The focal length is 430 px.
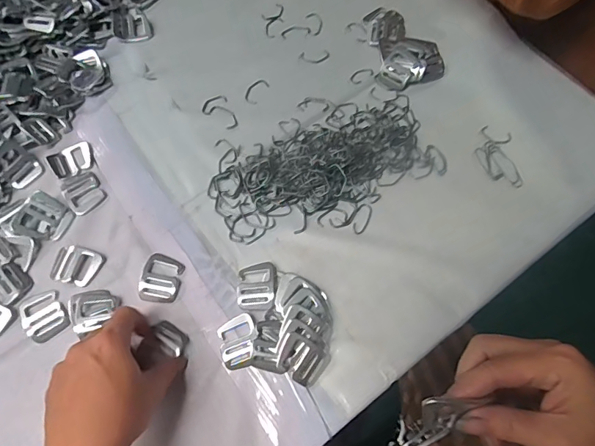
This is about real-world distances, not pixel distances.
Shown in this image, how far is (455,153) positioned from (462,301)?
162mm

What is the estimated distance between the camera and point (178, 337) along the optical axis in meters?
0.390

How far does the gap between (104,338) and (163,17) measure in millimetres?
409

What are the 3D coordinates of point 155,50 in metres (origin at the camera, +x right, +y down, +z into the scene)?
(-0.171, -0.209, 0.519)

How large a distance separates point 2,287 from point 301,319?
28.3 cm

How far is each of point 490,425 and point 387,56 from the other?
15.54 inches

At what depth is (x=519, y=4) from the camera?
43.3 centimetres

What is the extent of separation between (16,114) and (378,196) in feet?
1.295

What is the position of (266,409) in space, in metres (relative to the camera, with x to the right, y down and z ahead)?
(-0.027, 0.161, 0.371)

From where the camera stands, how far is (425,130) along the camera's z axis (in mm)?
473

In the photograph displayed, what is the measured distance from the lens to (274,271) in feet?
1.354

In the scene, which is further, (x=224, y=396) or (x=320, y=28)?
(x=320, y=28)

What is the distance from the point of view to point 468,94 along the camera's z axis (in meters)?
0.486

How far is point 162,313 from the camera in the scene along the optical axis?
39.8 cm

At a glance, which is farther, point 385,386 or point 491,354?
point 385,386

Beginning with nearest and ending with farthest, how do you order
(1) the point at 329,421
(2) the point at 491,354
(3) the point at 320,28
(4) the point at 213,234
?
(2) the point at 491,354 < (1) the point at 329,421 < (4) the point at 213,234 < (3) the point at 320,28

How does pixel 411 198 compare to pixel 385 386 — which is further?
pixel 411 198

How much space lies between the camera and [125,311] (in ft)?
1.162

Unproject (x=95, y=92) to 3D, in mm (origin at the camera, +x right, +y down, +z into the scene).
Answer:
(-232, -151, 494)

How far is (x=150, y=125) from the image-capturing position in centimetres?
48.0

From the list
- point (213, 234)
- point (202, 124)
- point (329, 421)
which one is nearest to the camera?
point (329, 421)

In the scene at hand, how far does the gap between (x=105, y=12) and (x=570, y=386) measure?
597 mm

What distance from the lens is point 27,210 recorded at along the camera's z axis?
42.3 cm
